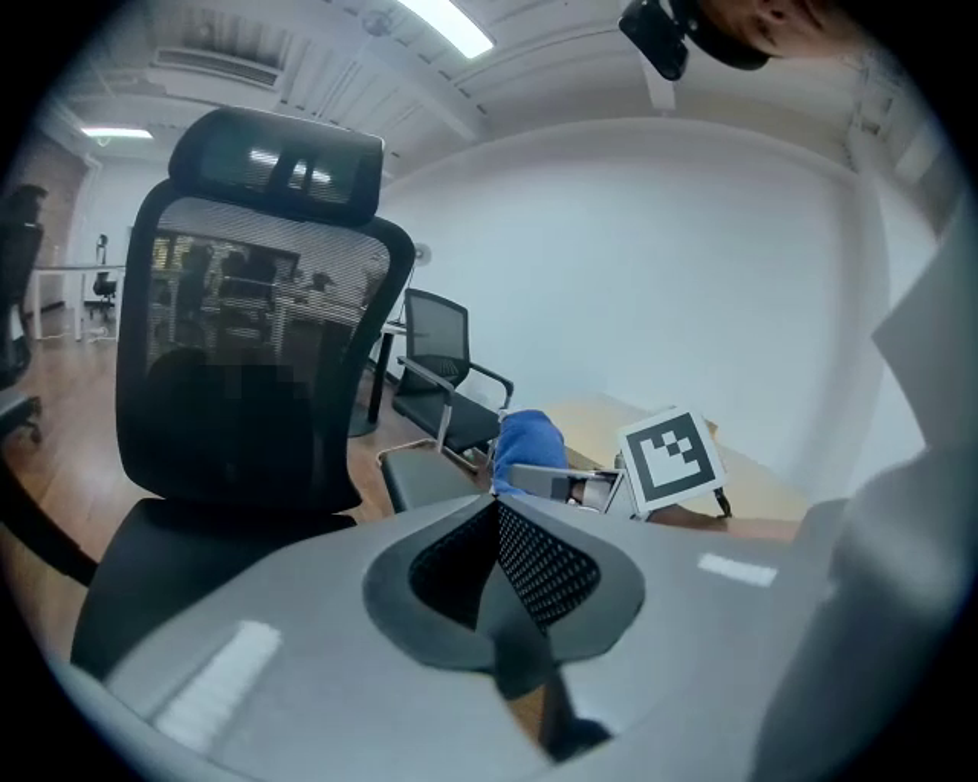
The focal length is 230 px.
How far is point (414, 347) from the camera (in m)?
1.073
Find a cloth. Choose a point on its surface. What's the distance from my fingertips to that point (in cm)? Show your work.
Where the fingertips would meet: at (505, 490), depth: about 11.0 cm
Cloth: at (527, 440), depth: about 24.7 cm
Ahead = object depth - fingertip depth = 24.7 - 11.0 = 13.7 cm
Right of the fingertips: about 3.4 cm
Down from the fingertips: about 0.9 cm
Total distance = sqrt(ahead^2 + right^2 + down^2) = sqrt(13.7^2 + 3.4^2 + 0.9^2) = 14.1 cm
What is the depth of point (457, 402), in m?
1.296
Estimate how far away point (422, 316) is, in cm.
113.3
